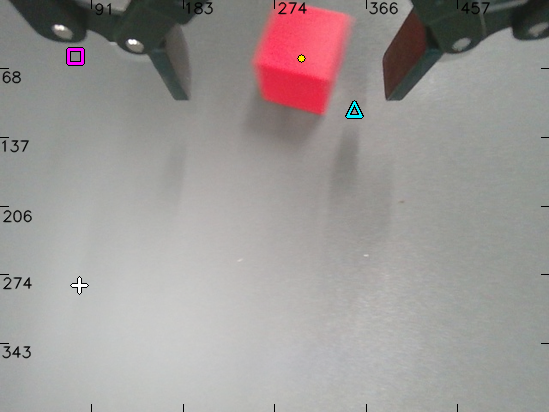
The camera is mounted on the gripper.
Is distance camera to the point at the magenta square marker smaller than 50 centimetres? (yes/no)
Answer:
Yes.
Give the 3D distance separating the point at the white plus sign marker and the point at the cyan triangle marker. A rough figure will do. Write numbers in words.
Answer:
Nineteen centimetres.
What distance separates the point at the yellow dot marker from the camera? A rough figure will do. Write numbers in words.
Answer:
Fifteen centimetres.
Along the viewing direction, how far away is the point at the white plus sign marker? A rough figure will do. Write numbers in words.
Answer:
Nineteen centimetres.
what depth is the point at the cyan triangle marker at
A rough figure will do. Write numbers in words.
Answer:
Eighteen centimetres.
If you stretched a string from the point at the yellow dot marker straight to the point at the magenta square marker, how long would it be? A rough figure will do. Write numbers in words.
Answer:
Fifteen centimetres.
